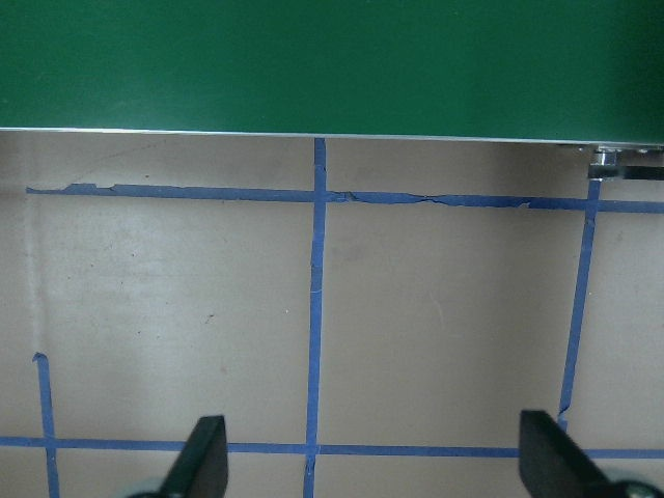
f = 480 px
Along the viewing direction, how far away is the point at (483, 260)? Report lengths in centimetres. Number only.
43.0

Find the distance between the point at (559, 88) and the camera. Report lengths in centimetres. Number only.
33.2

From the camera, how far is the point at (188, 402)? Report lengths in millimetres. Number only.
451

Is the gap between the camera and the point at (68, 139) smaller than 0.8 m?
yes

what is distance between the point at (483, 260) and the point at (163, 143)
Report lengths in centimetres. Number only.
29.5

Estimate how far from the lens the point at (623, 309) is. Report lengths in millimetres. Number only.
441

